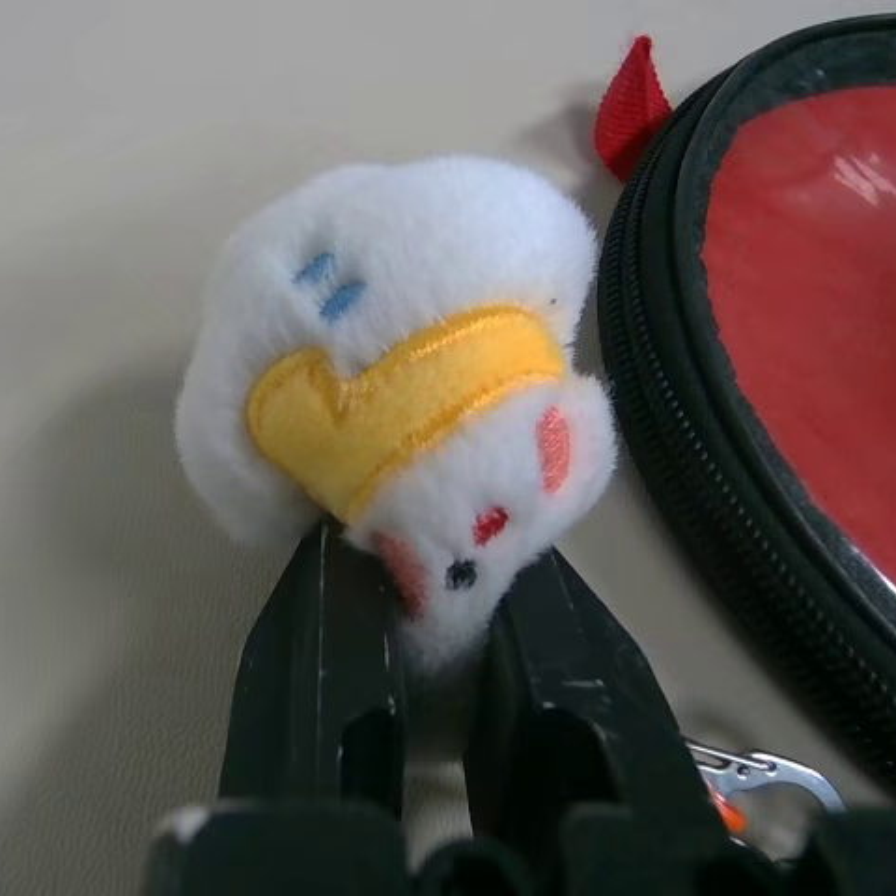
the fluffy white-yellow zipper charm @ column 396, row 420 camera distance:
7 cm
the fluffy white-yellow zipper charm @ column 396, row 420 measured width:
5 cm
